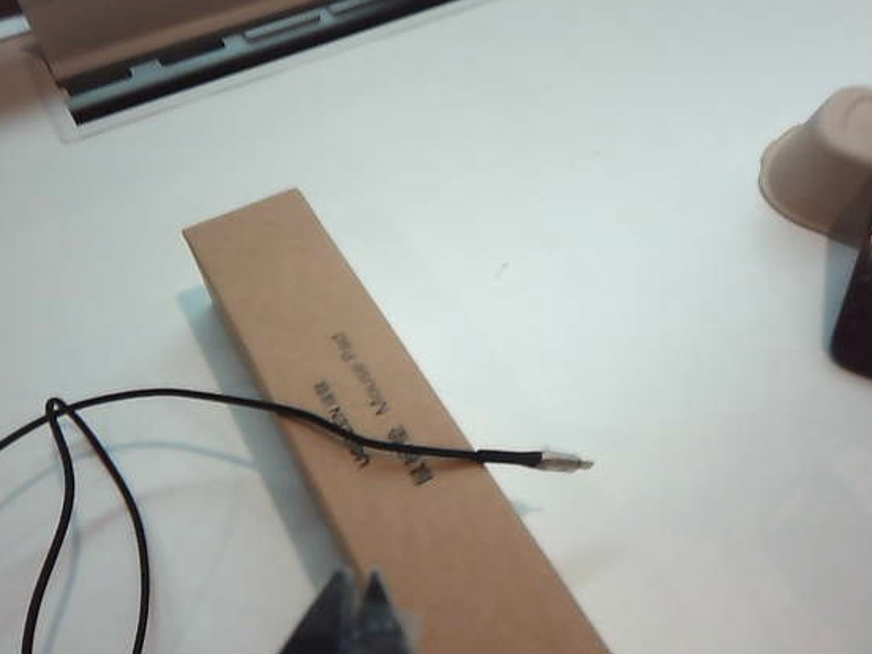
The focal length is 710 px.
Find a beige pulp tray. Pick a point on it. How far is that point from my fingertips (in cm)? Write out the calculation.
Where the fingertips would meet: at (357, 600), depth ≈ 9.5 cm
Beige pulp tray: at (833, 169), depth ≈ 45.5 cm
Forward = object depth - fingertip depth = 45.5 - 9.5 = 36.0 cm
Right of the fingertips ≈ 26.6 cm
Down from the fingertips ≈ -12.8 cm
Straight-line distance = √(forward² + right² + down²) = √(36.0² + 26.6² + (-12.8)²) = 46.6 cm
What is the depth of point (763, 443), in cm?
38.0
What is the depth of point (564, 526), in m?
0.353
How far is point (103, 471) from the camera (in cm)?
37.1
